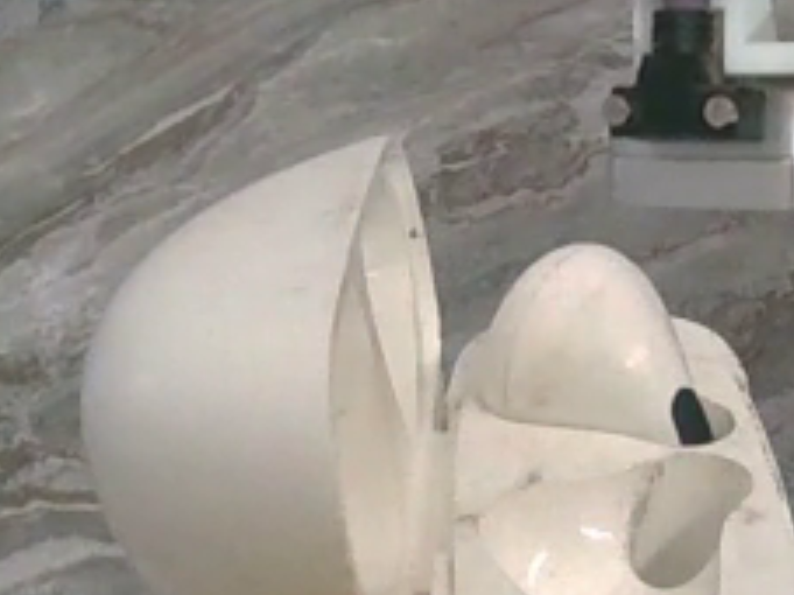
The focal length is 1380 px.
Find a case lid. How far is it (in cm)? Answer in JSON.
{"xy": [271, 351], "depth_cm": 6.5}
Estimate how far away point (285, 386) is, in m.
0.064
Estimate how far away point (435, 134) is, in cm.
46.1
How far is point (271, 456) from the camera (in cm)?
6.4
